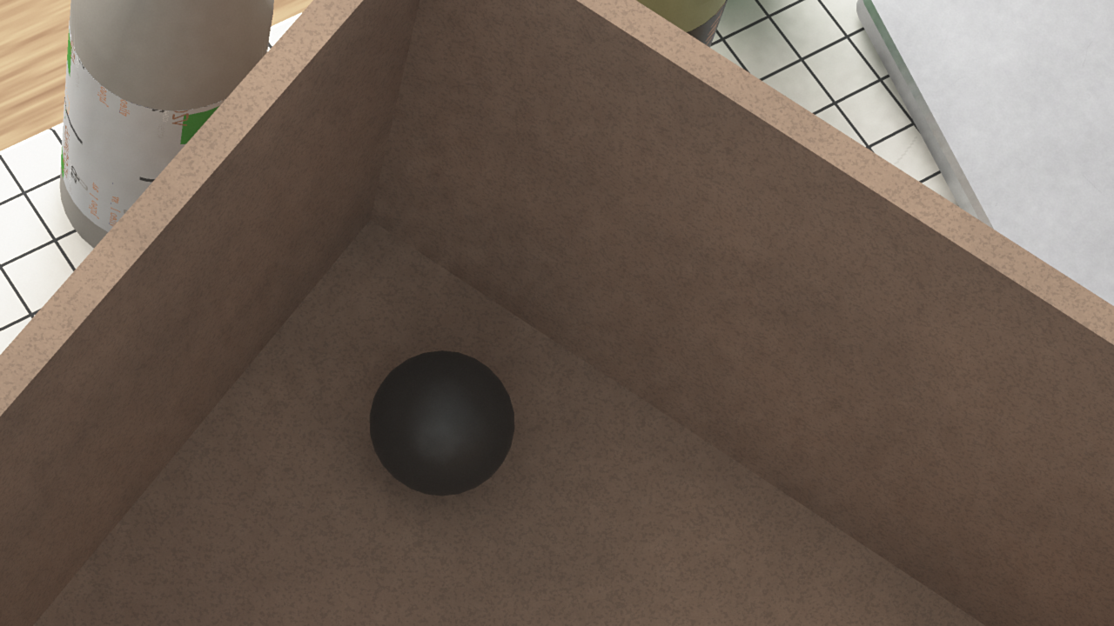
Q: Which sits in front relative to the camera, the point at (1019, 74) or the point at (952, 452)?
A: Should be the point at (952, 452).
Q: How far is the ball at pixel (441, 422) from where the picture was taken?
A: 96.7 centimetres from the camera.
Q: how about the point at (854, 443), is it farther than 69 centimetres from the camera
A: yes
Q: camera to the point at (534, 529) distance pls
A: Roughly 100.1 centimetres.
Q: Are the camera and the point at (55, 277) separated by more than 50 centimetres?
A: yes
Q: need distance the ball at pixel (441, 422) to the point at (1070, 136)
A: Close to 25.1 centimetres.
